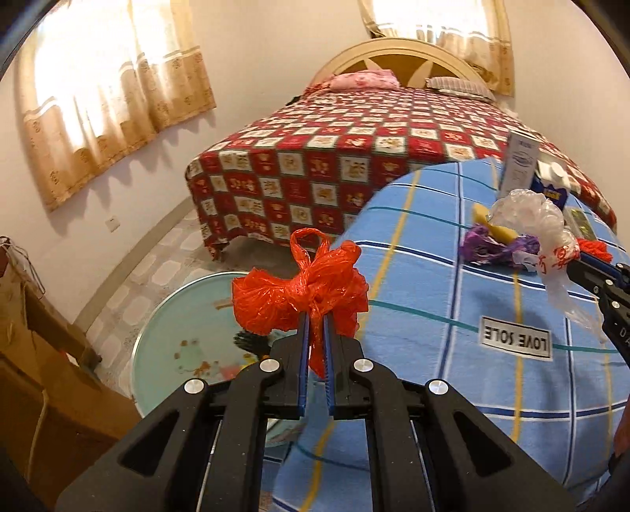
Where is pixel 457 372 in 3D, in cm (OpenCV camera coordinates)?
(11.1, 8.8, 15.1)

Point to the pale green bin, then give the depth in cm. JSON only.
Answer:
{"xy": [189, 339], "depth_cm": 31.1}

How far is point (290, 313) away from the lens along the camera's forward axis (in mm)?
123

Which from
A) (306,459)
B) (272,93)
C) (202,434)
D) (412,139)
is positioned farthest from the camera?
(272,93)

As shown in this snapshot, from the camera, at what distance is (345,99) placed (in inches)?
51.99

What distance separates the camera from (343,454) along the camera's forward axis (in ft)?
0.492

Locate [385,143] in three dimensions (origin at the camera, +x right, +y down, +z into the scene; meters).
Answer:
(0.186, -0.307, 0.574)

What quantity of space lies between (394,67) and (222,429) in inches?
102.91

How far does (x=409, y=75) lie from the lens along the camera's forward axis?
66.87 inches

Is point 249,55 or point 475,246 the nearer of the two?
point 475,246

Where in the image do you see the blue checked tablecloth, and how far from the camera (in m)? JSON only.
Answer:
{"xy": [453, 355], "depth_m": 0.163}

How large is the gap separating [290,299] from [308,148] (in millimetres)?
621

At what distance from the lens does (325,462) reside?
0.511ft

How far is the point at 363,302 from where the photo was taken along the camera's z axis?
13.5 centimetres

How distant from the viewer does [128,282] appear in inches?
48.55

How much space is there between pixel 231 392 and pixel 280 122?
1109 mm

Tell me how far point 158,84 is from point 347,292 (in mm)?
1842

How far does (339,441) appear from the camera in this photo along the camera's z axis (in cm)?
15.7

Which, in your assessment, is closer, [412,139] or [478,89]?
[412,139]
